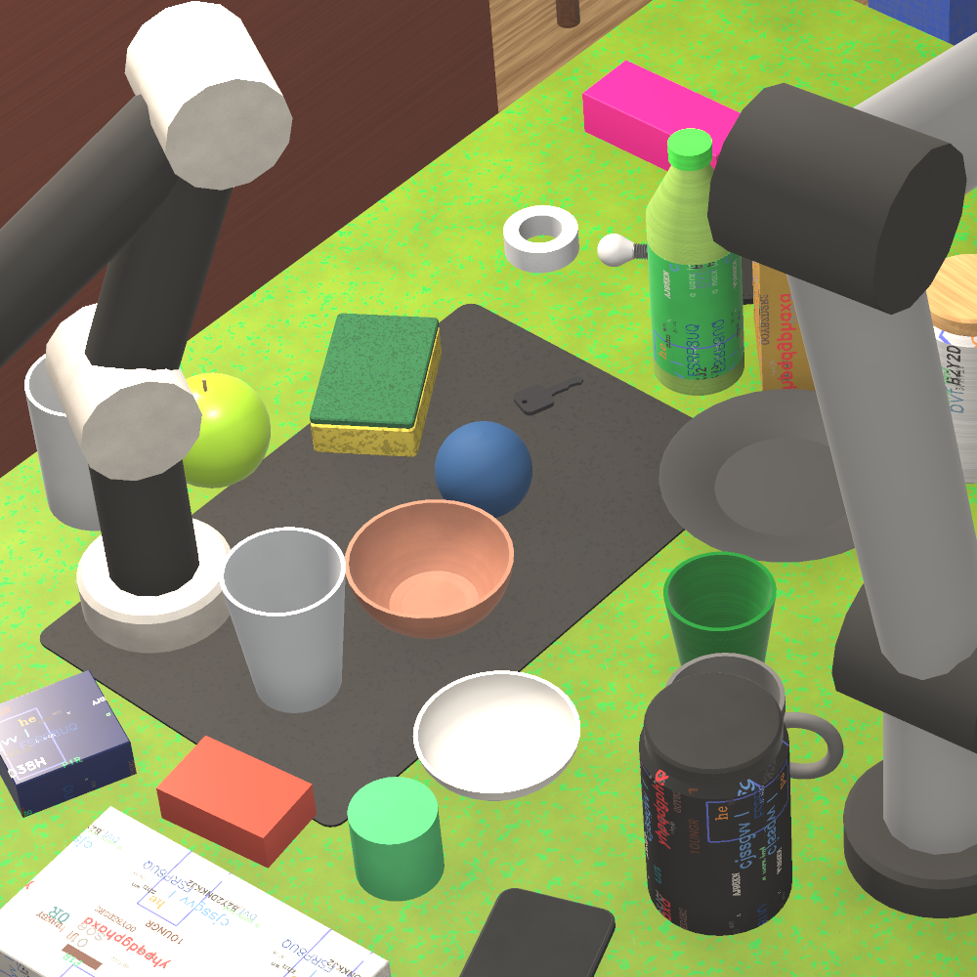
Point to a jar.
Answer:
(716, 804)

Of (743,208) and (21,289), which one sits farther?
(21,289)

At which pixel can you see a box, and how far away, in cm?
(61,743), 245.4 cm

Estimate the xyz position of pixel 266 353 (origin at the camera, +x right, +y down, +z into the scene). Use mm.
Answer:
(-160, -98, 2767)

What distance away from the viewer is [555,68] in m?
4.49

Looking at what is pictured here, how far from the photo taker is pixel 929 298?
2533 mm

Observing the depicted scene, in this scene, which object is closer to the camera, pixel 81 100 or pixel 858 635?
pixel 858 635

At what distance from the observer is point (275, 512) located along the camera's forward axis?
2.64m

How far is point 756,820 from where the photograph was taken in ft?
7.45

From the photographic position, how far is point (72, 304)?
313.1 cm

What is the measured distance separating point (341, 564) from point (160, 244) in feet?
0.80

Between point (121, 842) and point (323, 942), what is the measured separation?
6.14 inches

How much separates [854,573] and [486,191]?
1.623 ft

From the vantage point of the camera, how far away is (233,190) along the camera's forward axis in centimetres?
322.6

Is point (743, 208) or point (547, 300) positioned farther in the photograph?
point (547, 300)

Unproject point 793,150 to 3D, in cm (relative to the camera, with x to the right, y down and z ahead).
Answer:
(14.9, -16.5, 187.9)

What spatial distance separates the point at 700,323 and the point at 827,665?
0.29 m

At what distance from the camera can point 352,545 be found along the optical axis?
254.5cm

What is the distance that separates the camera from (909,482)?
2.06 meters
